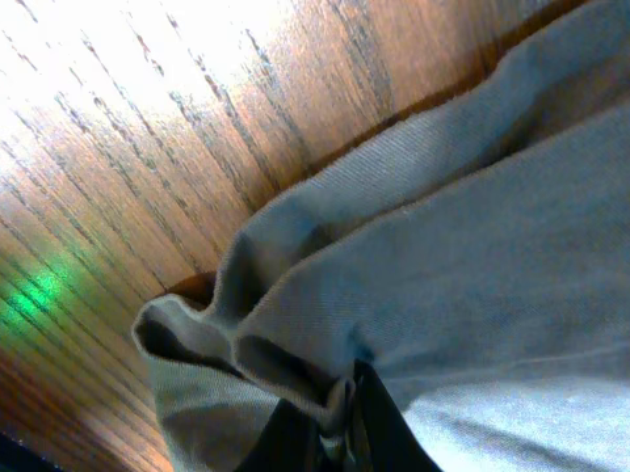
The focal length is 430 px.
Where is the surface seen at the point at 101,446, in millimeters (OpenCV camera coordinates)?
(-61, 60, 123)

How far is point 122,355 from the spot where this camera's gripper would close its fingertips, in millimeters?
48

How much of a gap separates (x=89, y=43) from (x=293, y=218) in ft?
0.12

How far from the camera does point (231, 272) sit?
0.08 metres

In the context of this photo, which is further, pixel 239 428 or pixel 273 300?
pixel 239 428

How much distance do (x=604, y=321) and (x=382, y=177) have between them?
5.0cm

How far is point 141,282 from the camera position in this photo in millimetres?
85

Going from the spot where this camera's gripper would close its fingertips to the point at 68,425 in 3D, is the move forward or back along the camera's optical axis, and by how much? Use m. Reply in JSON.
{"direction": "forward", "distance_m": 0.023}

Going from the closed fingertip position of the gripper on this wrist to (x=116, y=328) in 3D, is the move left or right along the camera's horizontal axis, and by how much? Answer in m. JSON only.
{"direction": "left", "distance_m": 0.046}

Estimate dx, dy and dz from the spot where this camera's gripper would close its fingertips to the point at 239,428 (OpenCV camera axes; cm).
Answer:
(-2.1, 1.1, 0.6)

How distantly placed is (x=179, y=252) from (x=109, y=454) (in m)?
0.08

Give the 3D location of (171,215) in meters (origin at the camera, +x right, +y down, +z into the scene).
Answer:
(-0.025, -0.004, 0.075)

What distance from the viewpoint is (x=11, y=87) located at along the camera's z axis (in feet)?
0.21

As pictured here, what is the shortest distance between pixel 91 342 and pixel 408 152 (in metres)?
0.08

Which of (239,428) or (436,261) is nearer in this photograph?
(436,261)

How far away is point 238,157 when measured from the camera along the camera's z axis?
0.221 feet

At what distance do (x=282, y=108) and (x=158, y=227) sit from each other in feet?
0.10

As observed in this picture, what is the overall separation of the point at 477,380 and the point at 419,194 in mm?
47

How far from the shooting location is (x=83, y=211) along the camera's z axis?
0.08m

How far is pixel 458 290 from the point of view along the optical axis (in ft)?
0.24

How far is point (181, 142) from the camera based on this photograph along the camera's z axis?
66mm

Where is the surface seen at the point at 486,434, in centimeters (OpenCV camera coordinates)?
(4.2, 4.9, 10.3)

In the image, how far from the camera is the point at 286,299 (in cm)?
7.5

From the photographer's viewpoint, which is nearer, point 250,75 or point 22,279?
point 250,75

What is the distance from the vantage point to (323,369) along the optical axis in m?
0.08
